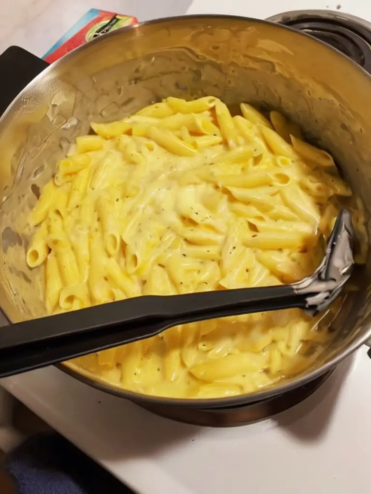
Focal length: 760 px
Estimate depth: the pasta in sauce located at (192,240). [centimetres] Round it.
=> It's about 46 cm away.
Estimate depth: point (249,202). [centimetres] Round it.
=> It's about 47 cm away.
Estimate depth: the colorful cardboard box. [centimetres] Round it.
=> It's about 56 cm away.
Estimate depth: point (83,209). [centimetres] Round it.
=> It's about 47 cm away.
Estimate depth: point (362,45). [centimetres] Round it.
=> It's about 50 cm away.
Estimate depth: point (129,49). [centimetres] Round it.
=> It's about 47 cm away.
